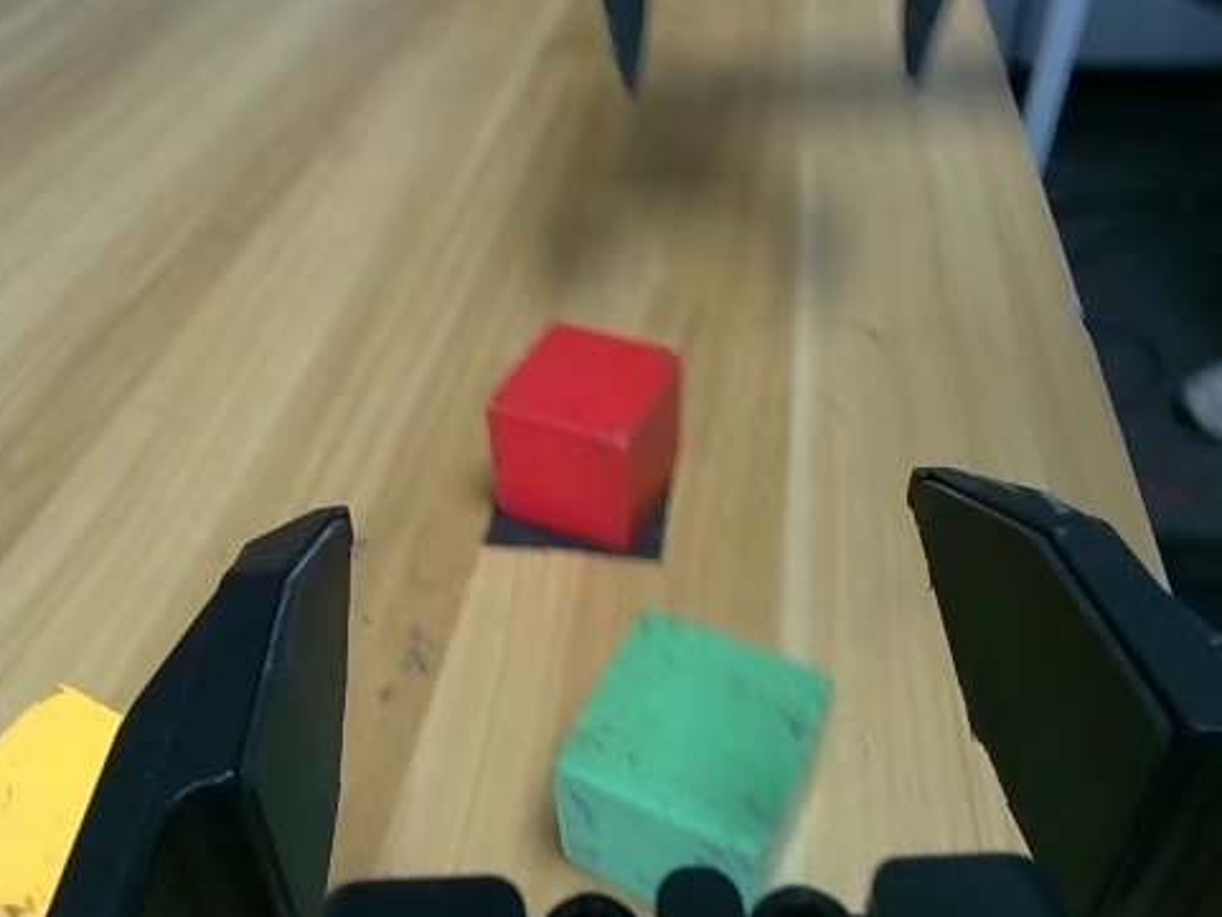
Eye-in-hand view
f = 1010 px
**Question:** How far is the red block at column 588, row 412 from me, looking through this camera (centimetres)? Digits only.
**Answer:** 25.2

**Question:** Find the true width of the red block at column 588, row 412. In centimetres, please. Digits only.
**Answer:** 5.3

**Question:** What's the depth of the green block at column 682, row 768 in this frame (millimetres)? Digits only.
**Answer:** 178

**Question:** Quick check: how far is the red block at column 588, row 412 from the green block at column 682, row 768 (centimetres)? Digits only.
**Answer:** 10.2

